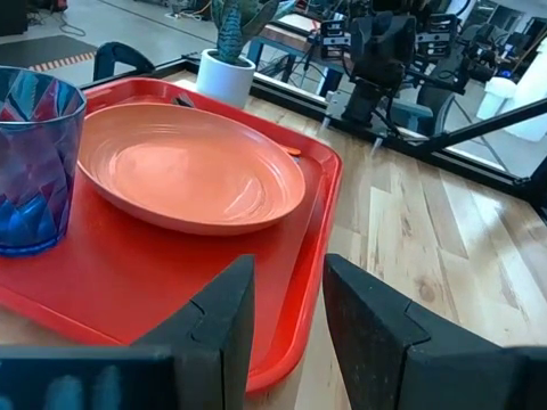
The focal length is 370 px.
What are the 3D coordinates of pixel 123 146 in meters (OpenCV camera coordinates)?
(-0.172, -0.067, 0.416)

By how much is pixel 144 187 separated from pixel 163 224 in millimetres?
86

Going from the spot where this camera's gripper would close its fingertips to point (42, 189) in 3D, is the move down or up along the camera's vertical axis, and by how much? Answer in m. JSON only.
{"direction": "up", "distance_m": 0.031}

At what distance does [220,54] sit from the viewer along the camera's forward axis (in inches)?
24.53

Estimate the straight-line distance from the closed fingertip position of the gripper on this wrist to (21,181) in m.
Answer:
0.204

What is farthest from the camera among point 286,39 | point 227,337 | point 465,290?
point 286,39

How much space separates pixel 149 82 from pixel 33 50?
303.4cm

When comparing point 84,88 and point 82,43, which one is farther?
point 82,43

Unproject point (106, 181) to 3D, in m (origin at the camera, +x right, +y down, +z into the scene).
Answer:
(-0.161, -0.023, 0.349)

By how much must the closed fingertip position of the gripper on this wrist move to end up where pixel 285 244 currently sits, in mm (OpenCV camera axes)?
(6, 19, 263)

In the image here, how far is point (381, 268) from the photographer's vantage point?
1.293 feet

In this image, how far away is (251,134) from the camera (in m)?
0.492

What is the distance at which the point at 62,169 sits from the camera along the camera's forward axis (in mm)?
244

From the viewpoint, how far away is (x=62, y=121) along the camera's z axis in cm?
22.0

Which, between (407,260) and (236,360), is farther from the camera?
(407,260)

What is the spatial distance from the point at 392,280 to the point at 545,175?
0.502 m

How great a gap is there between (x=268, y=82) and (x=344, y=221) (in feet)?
1.526

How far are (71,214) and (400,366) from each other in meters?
0.317

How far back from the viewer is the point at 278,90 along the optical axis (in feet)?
2.569

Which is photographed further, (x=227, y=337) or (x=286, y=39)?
(x=286, y=39)

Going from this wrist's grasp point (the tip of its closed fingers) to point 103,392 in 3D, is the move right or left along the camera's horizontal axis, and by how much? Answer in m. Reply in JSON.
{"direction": "left", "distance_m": 0.023}

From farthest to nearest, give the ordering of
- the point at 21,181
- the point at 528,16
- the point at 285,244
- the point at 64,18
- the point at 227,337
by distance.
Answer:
1. the point at 528,16
2. the point at 64,18
3. the point at 285,244
4. the point at 21,181
5. the point at 227,337

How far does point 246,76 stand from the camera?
2.050ft

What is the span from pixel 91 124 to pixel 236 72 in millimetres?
285

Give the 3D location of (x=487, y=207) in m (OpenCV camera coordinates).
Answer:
(0.361, 0.005, 0.633)

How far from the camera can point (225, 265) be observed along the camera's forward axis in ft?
1.047

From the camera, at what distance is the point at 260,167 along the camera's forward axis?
466 millimetres
